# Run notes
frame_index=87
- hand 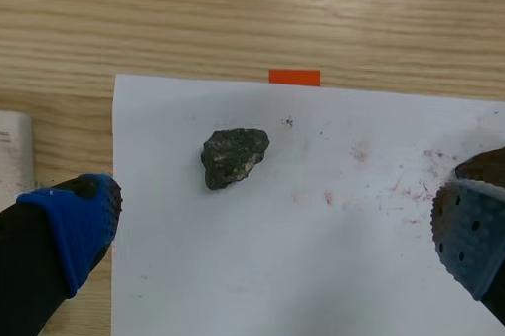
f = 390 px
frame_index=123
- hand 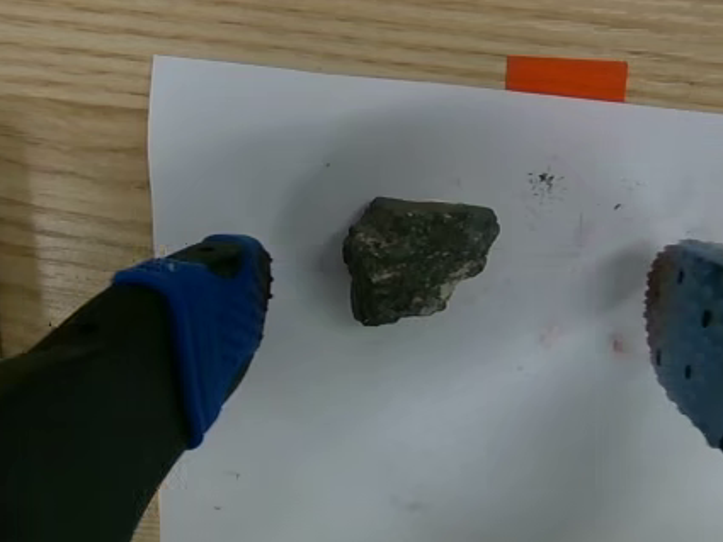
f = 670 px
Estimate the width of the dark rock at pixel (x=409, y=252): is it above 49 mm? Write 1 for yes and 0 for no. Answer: 0
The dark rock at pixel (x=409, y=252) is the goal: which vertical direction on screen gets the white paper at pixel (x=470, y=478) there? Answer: up
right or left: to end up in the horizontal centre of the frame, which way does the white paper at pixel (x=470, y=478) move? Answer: left
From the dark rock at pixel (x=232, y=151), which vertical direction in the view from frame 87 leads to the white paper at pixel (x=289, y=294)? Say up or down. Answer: down
